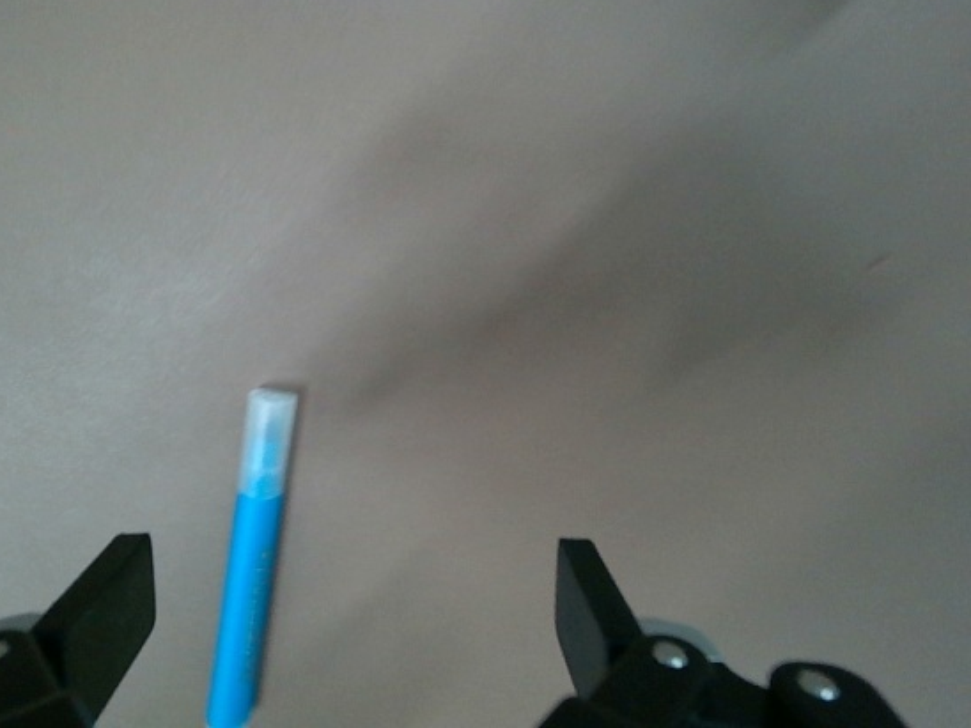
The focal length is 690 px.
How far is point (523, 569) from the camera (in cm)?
25.3
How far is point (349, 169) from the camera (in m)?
0.229
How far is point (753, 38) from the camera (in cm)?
22.2
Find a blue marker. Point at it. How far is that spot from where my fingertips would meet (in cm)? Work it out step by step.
Where the fingertips would meet: at (363, 555), depth ≈ 16.4 cm
Blue marker: at (250, 596), depth ≈ 24.6 cm
Ahead = object depth - fingertip depth = 24.6 - 16.4 = 8.2 cm
Right of the fingertips ≈ -4.6 cm
Down from the fingertips ≈ 4.5 cm
Total distance = √(ahead² + right² + down²) = √(8.2² + (-4.6)² + 4.5²) = 10.4 cm
